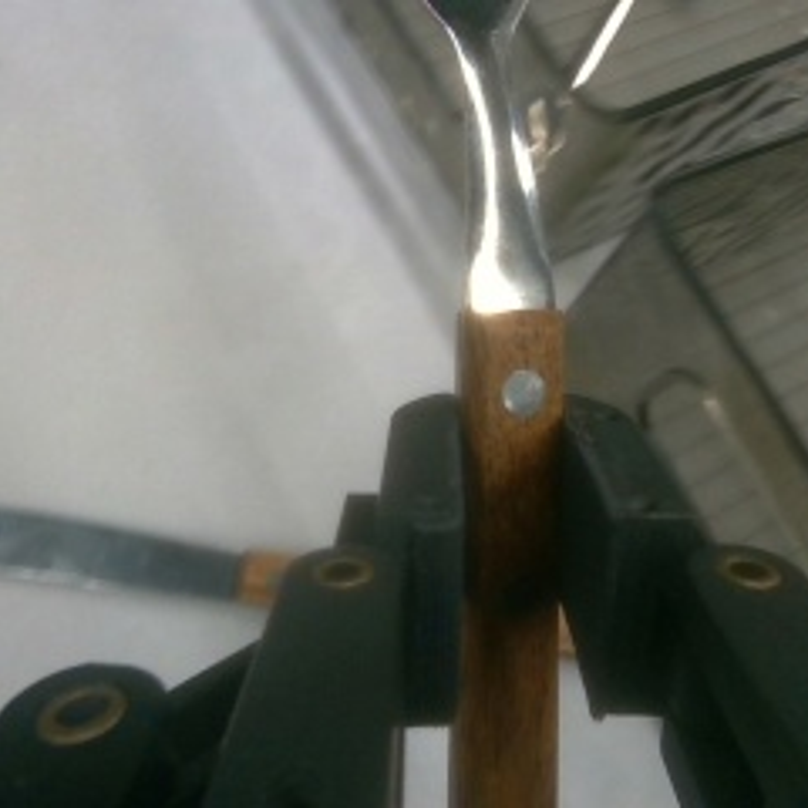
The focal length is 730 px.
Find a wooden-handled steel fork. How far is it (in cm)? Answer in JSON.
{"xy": [503, 489], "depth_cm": 8.8}
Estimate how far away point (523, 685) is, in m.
0.088
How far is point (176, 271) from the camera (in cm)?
20.7
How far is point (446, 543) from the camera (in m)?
0.072
